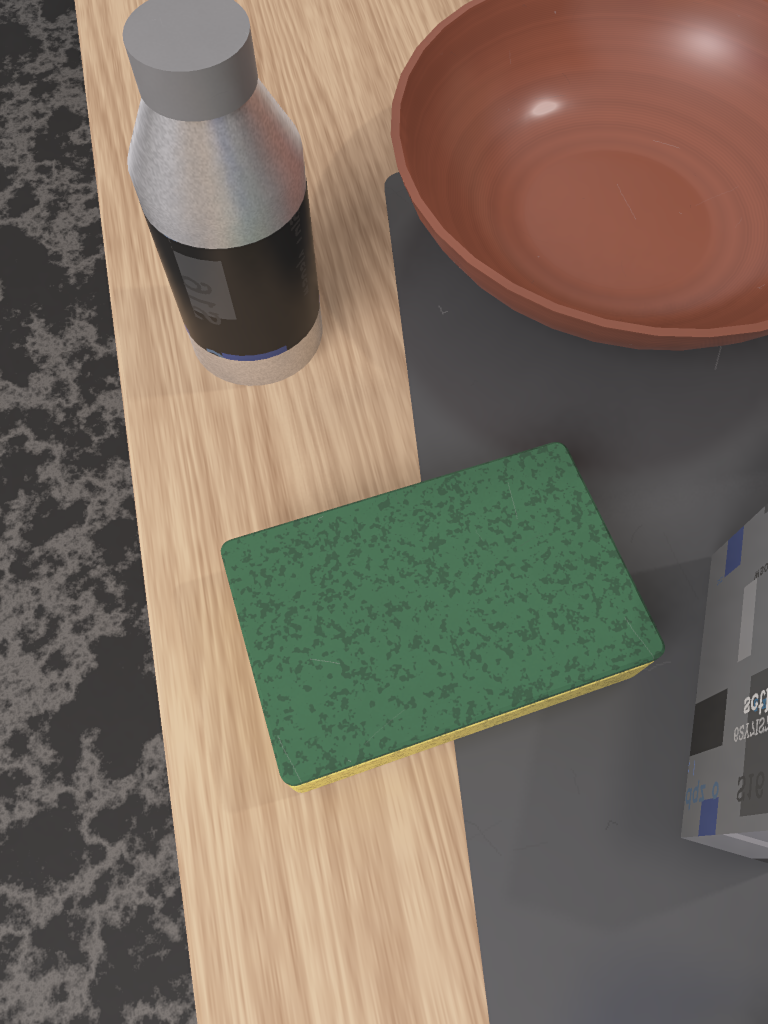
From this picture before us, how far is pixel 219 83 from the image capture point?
181 mm

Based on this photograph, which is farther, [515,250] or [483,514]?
[515,250]

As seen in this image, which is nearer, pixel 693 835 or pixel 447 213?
pixel 693 835

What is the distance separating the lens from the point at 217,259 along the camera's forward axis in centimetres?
21.7

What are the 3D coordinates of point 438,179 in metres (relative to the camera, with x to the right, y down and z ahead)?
(0.021, -0.125, 0.289)

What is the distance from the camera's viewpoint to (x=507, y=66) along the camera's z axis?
1.021 ft

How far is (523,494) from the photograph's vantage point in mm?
226

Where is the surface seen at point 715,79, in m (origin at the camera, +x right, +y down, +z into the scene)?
(0.135, -0.176, 0.313)

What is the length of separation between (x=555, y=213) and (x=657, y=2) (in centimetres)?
9.6

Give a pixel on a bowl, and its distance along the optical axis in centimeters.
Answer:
(598,162), 31.5 centimeters

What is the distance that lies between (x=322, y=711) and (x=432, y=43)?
0.799ft

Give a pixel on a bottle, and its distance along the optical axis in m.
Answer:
(223,191), 0.200 m

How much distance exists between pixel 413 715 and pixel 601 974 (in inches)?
3.27

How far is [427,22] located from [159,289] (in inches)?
7.50

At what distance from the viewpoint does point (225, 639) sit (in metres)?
0.236

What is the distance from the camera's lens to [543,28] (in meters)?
0.311

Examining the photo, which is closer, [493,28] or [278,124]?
[278,124]

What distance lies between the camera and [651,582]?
244mm

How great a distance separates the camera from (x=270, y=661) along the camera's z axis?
205 millimetres
